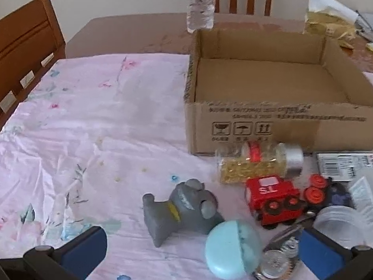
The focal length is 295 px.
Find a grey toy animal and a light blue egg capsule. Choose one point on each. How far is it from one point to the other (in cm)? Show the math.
Grey toy animal: pixel (183, 211), depth ≈ 26.4 cm
Light blue egg capsule: pixel (233, 254), depth ≈ 24.2 cm
Gap in the image plane ≈ 5.5 cm
Depth gap = 26.4 − 24.2 = 2.2 cm
Distance = √(gap in the image plane² + depth gap²) = √(5.5² + 2.2²) = 5.9 cm
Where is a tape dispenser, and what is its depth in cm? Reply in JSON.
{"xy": [280, 260], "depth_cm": 25.2}
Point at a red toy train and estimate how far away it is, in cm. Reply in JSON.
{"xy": [272, 199], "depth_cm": 28.4}
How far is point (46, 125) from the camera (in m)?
0.40
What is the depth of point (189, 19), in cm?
63.1
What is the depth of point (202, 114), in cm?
31.4
